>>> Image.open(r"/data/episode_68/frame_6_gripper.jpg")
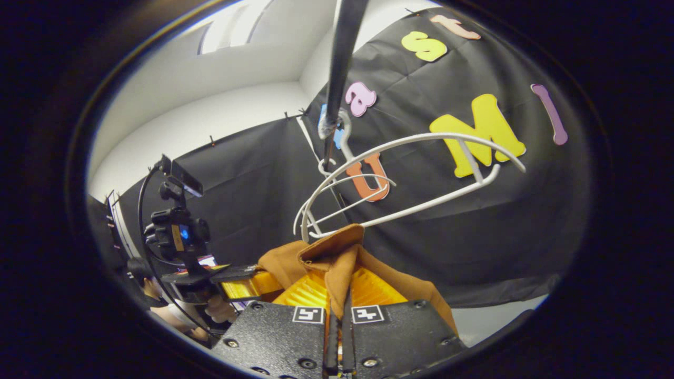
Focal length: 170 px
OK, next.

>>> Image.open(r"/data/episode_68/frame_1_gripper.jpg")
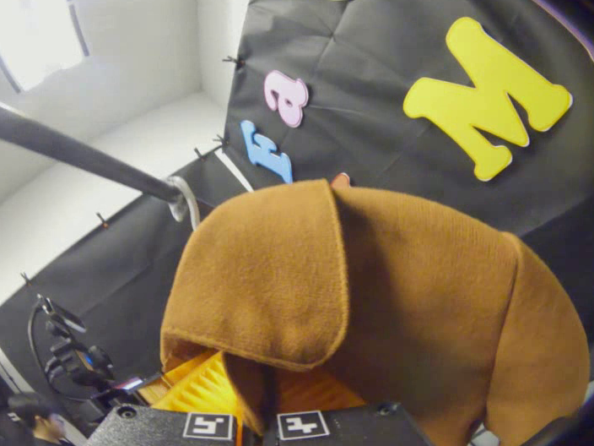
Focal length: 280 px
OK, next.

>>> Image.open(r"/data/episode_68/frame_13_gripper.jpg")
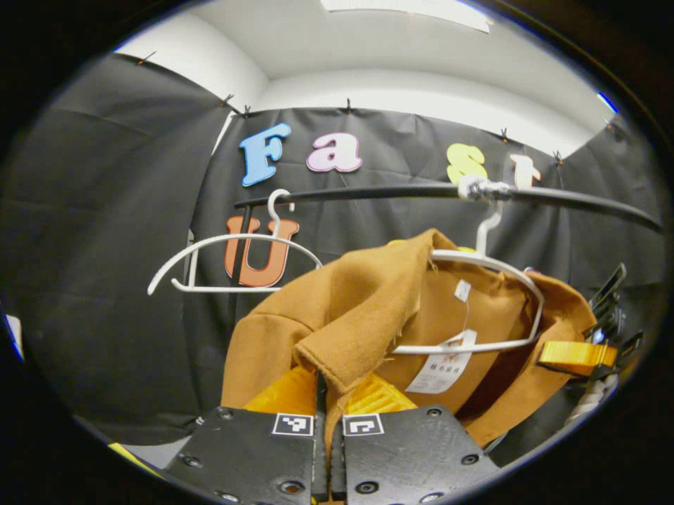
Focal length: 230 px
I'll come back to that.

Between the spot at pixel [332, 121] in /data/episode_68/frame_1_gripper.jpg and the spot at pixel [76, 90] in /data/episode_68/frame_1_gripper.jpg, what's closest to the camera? the spot at pixel [332, 121] in /data/episode_68/frame_1_gripper.jpg
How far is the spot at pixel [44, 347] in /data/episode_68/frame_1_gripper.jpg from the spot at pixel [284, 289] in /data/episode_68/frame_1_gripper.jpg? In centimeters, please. 154.7 cm
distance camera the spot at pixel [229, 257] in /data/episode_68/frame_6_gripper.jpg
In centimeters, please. 93.4 cm
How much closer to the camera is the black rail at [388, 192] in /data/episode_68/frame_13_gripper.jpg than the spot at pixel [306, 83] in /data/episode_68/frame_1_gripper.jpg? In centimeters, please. 52.6 cm
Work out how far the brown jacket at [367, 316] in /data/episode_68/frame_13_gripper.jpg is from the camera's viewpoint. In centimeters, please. 11.7 cm
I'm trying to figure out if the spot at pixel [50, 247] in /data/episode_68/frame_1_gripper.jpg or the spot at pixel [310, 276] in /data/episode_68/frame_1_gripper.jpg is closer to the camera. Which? the spot at pixel [310, 276] in /data/episode_68/frame_1_gripper.jpg
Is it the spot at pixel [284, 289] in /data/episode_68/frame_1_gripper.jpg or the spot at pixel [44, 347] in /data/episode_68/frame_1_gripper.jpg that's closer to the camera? the spot at pixel [284, 289] in /data/episode_68/frame_1_gripper.jpg
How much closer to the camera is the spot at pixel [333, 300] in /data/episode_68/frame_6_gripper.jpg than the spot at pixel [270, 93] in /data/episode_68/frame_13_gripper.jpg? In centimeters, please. 134.8 cm
